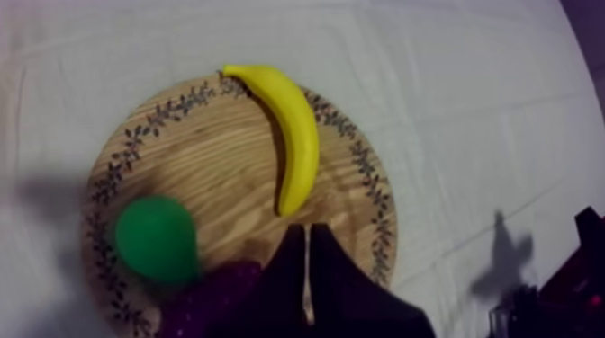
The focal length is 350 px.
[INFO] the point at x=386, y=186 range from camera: 15.2 inches
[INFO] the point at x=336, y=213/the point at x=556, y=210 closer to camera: the point at x=336, y=213
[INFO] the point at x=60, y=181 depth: 11.0 inches
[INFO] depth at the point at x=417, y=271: 15.4 inches
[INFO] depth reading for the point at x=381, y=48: 17.3 inches
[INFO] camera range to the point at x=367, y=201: 14.9 inches
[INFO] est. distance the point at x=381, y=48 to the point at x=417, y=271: 11.5 inches
